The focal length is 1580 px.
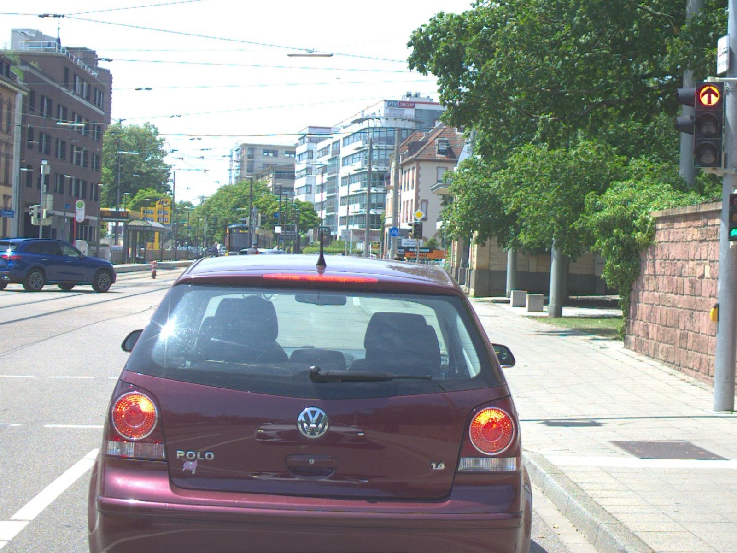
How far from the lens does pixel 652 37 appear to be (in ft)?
86.4

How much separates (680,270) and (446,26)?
955 cm

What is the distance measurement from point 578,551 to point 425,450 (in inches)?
123

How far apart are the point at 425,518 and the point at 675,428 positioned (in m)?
8.99

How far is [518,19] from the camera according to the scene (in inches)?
1052

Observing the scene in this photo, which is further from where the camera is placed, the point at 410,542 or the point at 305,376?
the point at 305,376

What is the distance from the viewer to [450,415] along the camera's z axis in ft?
17.9

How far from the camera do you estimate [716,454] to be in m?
11.8

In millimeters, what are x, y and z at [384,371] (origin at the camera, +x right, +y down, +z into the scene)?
(60, 348, 5840)

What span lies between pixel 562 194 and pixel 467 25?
1301 centimetres

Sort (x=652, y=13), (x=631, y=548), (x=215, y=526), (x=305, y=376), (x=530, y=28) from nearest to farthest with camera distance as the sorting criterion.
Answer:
(x=215, y=526)
(x=305, y=376)
(x=631, y=548)
(x=530, y=28)
(x=652, y=13)

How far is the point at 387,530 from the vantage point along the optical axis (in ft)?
17.4

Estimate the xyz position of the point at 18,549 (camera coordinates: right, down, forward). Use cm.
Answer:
(-170, 131, 764)

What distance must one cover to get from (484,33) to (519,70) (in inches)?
35.0

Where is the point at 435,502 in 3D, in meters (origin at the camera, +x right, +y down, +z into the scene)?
(0.23, 0.77, 5.40)

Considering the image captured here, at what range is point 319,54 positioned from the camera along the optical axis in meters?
58.5

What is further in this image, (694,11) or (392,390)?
(694,11)

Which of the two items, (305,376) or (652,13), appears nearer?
(305,376)

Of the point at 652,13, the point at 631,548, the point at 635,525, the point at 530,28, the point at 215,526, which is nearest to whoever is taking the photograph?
the point at 215,526

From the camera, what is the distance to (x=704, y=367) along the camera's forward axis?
19.4 meters

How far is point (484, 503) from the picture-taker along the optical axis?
5.45 metres

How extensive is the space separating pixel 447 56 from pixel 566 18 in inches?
110

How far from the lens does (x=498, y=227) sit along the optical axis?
53.5m
